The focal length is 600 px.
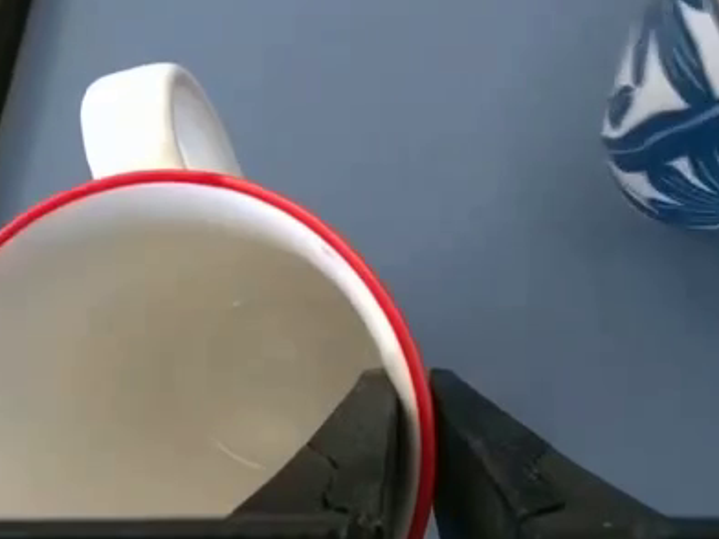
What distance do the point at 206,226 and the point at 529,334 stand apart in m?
0.15

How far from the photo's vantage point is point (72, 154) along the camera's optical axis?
25.2cm

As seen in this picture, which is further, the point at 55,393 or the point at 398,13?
the point at 398,13

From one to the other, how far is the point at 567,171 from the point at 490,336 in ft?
0.23

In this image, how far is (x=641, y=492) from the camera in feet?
0.67

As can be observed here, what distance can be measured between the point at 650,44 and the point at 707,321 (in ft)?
0.36

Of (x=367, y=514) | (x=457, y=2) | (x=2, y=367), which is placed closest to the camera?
(x=367, y=514)

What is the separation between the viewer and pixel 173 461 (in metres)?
0.13

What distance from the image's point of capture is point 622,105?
0.581 ft

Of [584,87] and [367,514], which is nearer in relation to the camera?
[367,514]

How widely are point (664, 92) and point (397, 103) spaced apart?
11.2 centimetres

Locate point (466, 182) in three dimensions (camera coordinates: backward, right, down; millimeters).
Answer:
(-231, 41, -33)

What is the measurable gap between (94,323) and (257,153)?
0.14 meters

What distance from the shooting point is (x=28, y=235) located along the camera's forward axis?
101 mm

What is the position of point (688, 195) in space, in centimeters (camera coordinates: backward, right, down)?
(-17.1, 9.4, -2.1)

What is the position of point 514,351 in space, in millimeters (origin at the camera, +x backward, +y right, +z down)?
(-218, 57, 30)

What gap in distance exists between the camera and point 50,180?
252mm

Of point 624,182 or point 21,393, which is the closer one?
point 21,393

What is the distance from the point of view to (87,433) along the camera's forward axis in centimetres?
12.1

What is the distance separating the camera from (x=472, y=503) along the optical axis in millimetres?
71

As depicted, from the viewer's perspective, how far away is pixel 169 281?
0.12 metres

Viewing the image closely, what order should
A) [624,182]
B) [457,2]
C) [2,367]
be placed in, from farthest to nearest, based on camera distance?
[457,2], [624,182], [2,367]
